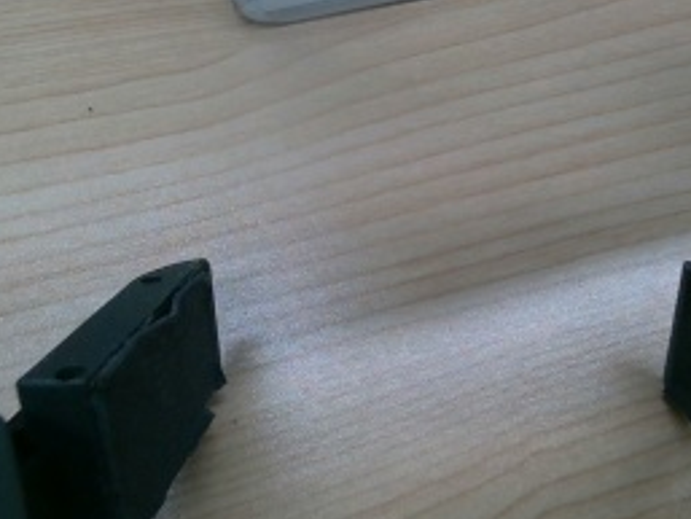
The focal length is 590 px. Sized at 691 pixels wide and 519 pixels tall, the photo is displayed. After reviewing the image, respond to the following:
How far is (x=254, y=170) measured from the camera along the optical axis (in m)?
0.126

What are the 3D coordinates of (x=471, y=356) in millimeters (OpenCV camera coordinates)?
(23, 17, 104)

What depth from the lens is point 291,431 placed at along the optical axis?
9.9 cm

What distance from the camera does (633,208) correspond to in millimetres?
117

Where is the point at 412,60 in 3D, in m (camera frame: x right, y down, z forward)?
(0.016, -0.048, 0.140)

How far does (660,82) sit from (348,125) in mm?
75

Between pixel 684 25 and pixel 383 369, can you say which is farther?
pixel 684 25

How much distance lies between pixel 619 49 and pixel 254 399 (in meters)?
0.118

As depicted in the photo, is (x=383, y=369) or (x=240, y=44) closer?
(x=383, y=369)

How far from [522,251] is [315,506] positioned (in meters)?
0.061

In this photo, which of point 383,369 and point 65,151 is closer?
point 383,369

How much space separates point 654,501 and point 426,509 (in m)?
0.037

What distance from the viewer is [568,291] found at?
10.9cm

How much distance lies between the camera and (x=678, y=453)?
0.306 ft

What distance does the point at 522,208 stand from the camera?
0.118m

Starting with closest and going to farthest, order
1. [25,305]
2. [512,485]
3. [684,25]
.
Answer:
[512,485] < [25,305] < [684,25]

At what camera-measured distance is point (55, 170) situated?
129 millimetres

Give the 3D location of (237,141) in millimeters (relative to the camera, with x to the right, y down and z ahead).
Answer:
(-23, -26, 130)

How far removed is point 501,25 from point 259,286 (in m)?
0.090

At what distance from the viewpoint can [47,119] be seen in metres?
0.136

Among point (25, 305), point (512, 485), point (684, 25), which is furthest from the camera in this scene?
point (684, 25)

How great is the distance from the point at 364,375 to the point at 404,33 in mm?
88

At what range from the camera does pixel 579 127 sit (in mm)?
128
